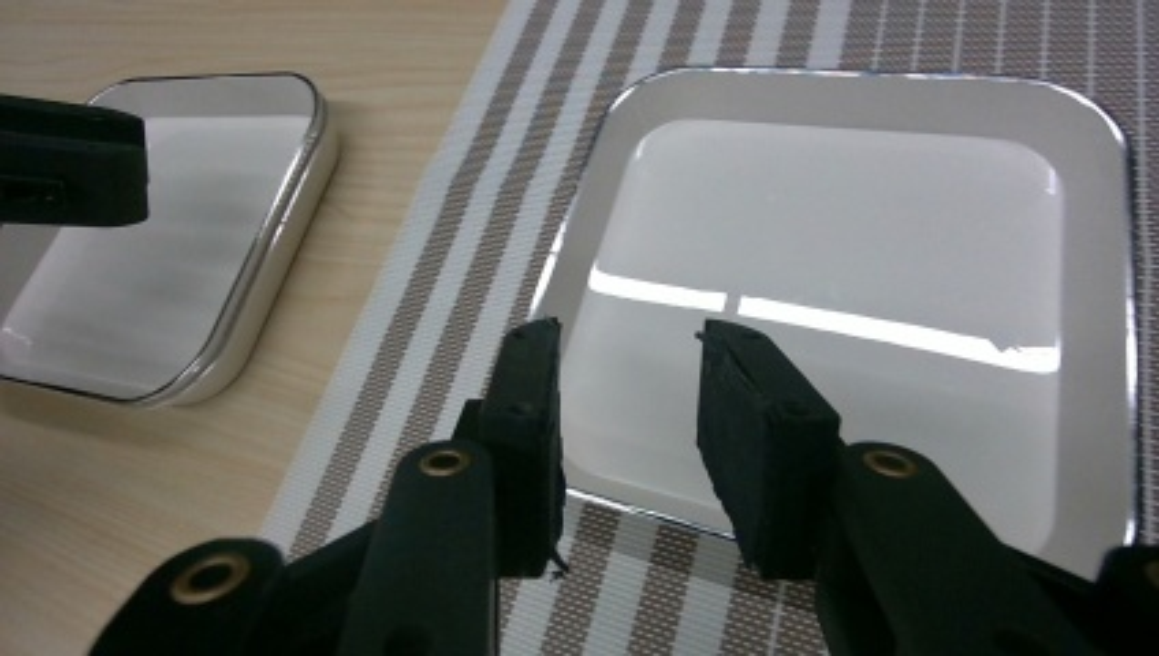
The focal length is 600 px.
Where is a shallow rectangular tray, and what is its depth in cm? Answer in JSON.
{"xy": [878, 214], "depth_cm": 18.9}
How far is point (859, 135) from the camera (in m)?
0.203
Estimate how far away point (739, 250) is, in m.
0.196
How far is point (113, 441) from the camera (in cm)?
23.2
